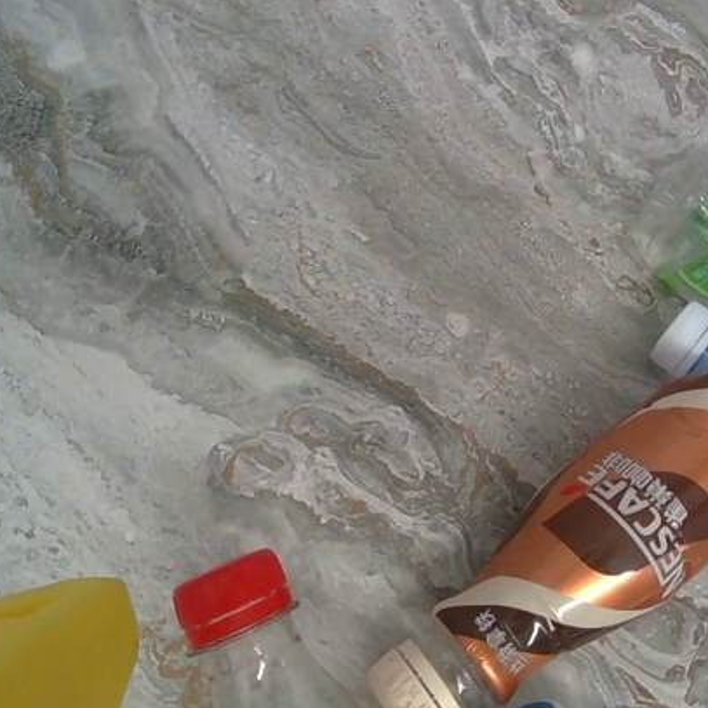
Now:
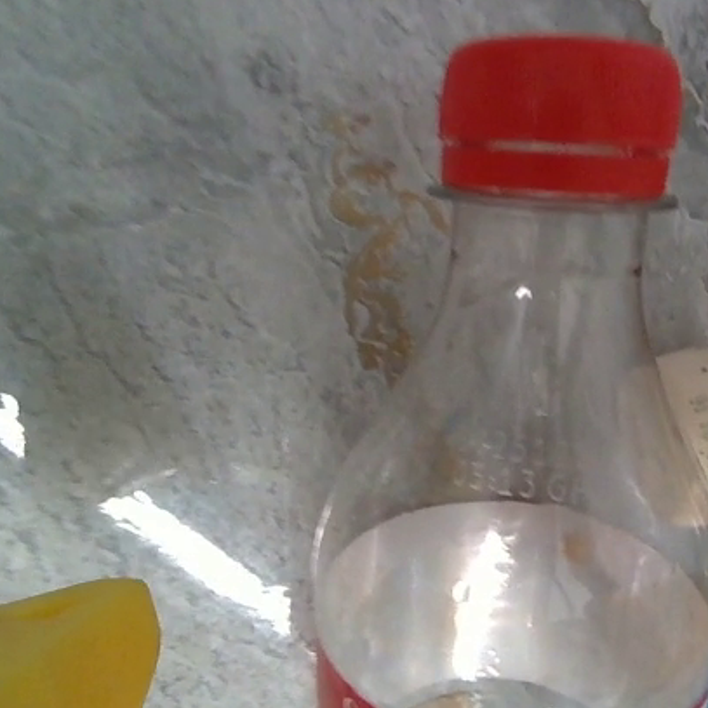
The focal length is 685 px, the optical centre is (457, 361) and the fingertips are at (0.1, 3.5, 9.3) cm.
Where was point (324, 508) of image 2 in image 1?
out of view
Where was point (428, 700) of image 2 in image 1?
out of view
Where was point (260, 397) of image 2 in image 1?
out of view
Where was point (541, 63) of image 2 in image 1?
[206, 585]
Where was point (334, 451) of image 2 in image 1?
out of view
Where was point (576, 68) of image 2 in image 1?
[226, 578]
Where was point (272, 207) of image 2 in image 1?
[128, 691]
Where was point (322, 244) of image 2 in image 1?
[162, 696]
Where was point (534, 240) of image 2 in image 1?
[251, 648]
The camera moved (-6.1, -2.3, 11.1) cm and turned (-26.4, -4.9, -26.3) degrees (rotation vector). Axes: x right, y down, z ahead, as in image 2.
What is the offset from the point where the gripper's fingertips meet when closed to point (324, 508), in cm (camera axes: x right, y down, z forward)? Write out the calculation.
In image 1: out of view, so can't triangulate
Depth: about 12.9 cm
Right of the camera = (x - centre x) * depth / focal length = (324 - 457) * 12.9 / 685 = -2.5 cm
Down from the camera = (y - centre y) * depth / focal length = (508 - 361) * 12.9 / 685 = 2.8 cm
Offset = (right, down, depth) - fingertips = (-2.5, 2.8, 12.9) - (0.1, 3.5, 9.3) = (-2.6, -0.7, 3.6) cm
Between the fingers? no
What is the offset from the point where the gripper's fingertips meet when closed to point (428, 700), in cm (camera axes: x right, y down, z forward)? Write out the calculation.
In image 1: out of view, so can't triangulate
Depth: about 8.3 cm
Right of the camera = (x - centre x) * depth / focal length = (428 - 457) * 8.3 / 685 = -0.4 cm
Down from the camera = (y - centre y) * depth / focal length = (700 - 361) * 8.3 / 685 = 4.1 cm
Offset = (right, down, depth) - fingertips = (-0.4, 4.1, 8.3) - (0.1, 3.5, 9.3) = (-0.5, 0.6, -1.0) cm
Between the fingers? yes
